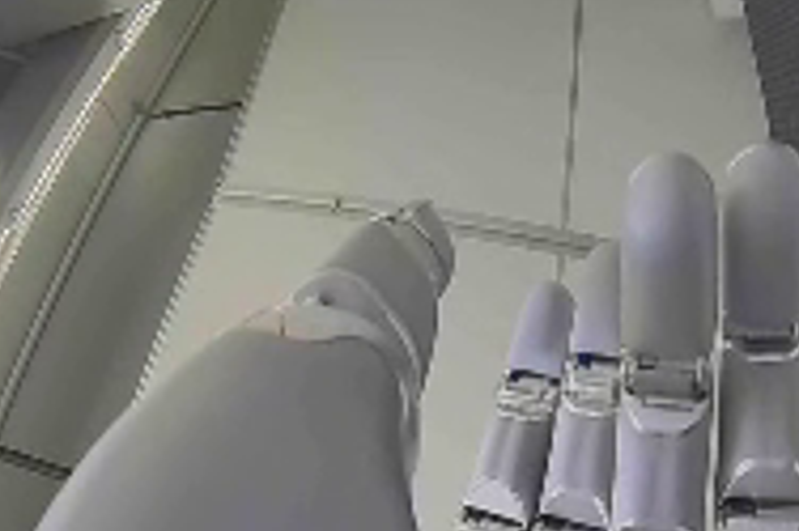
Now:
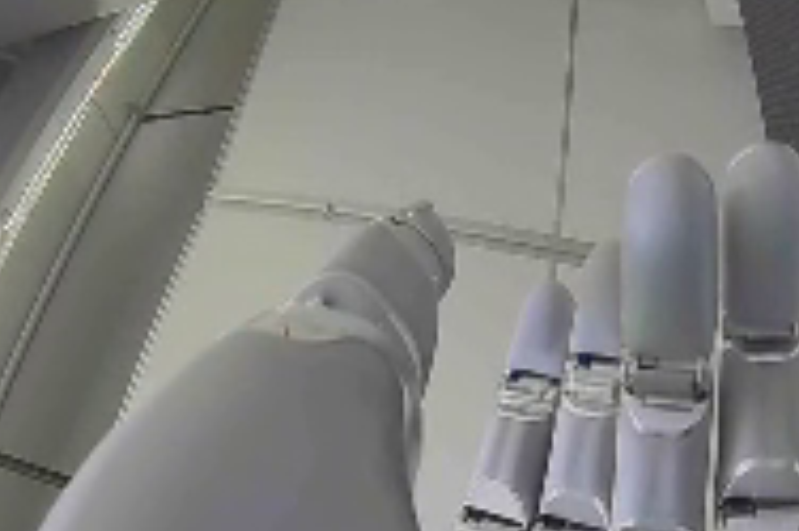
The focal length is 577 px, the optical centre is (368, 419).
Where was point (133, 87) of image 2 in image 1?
[140, 85]
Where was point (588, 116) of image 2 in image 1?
[593, 111]
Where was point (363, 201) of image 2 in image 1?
[372, 196]
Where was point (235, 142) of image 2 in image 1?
[244, 137]
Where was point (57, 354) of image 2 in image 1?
[66, 351]
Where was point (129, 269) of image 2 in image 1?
[138, 266]
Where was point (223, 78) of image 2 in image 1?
[229, 75]
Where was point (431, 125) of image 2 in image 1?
[438, 120]
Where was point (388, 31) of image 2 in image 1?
[395, 28]
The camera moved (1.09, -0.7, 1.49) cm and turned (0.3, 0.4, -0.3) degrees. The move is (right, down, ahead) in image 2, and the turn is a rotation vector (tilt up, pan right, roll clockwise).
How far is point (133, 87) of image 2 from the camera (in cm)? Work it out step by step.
In image 1: (140, 85)
Lens distortion: too large to triangulate
Estimated depth ≈ 210.6 cm
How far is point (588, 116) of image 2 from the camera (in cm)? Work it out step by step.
In image 1: (593, 111)
Lens distortion: too large to triangulate
Estimated depth ≈ 119.0 cm
